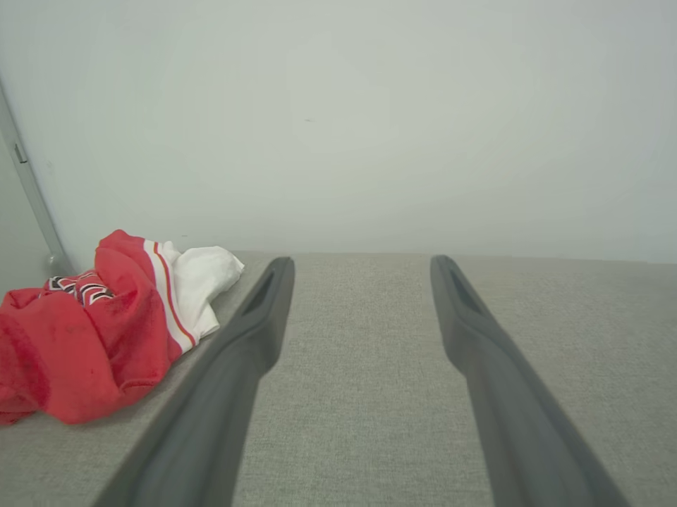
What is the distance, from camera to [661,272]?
415 millimetres

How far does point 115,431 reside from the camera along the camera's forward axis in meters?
0.250

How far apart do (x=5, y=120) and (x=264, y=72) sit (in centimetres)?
48.7

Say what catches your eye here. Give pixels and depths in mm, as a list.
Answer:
- garment (80, 327): 255 mm
- grey vertical strip (10, 141): 659 mm

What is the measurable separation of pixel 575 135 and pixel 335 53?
436 mm

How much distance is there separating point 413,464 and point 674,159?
720 mm

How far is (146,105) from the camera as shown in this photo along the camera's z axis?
625mm

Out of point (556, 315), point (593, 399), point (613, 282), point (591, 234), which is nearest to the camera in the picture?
point (593, 399)

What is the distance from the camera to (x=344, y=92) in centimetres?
57.5

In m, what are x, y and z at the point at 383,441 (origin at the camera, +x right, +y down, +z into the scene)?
(0.029, 0.125, 0.229)

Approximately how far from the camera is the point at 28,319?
0.799 feet

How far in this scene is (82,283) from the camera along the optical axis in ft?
0.928

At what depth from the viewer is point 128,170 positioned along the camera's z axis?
0.687 metres

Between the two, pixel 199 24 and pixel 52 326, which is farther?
pixel 199 24

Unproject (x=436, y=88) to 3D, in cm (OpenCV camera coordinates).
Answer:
(16.3, -27.7, 55.3)

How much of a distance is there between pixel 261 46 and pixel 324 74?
110 mm

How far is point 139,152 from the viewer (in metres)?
0.668

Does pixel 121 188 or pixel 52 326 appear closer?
pixel 52 326
